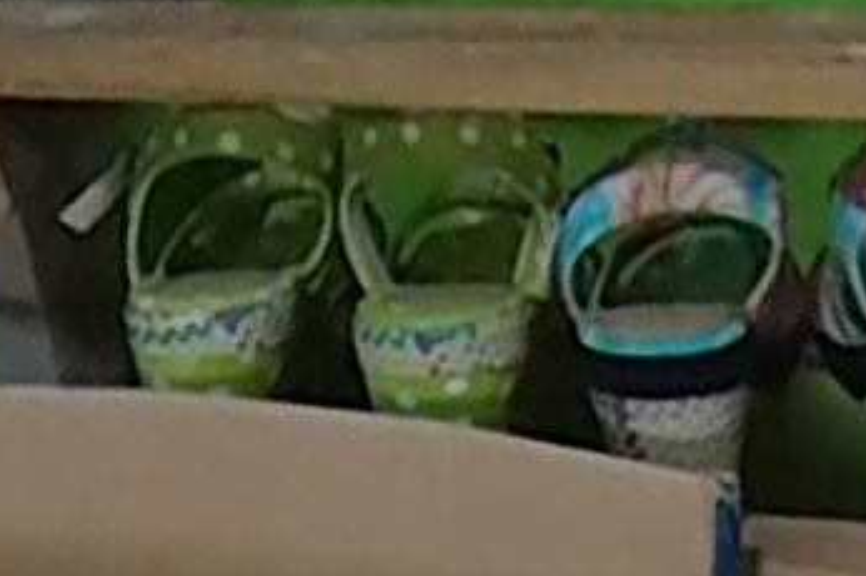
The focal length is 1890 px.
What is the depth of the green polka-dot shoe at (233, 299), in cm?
76.4
